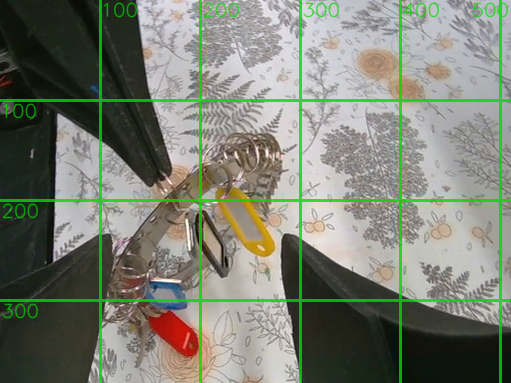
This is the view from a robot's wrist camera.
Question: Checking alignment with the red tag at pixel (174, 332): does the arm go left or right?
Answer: left

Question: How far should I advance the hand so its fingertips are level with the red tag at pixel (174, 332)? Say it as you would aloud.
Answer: one inch

